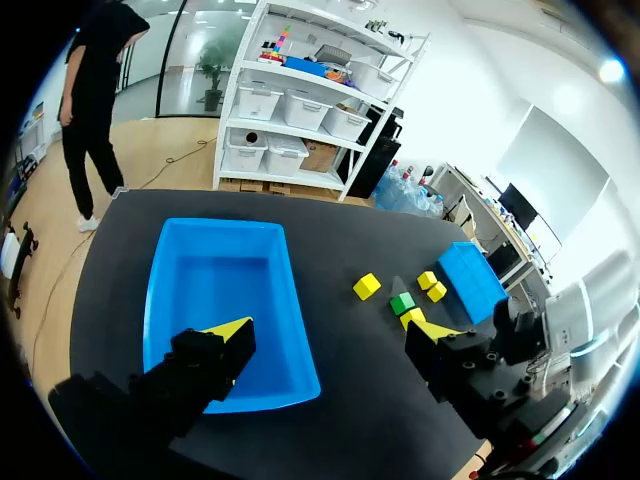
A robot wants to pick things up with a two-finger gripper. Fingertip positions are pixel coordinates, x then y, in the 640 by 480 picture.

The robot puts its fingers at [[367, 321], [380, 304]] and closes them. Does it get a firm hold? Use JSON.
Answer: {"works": false, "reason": "misses"}

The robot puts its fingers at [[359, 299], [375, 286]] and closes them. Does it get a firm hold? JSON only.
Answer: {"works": true}

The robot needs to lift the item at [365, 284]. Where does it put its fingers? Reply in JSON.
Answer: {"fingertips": [[352, 282], [375, 296]]}

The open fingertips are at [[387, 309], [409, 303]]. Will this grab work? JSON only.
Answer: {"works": true}

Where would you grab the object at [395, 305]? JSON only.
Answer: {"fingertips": [[391, 318], [401, 291]]}

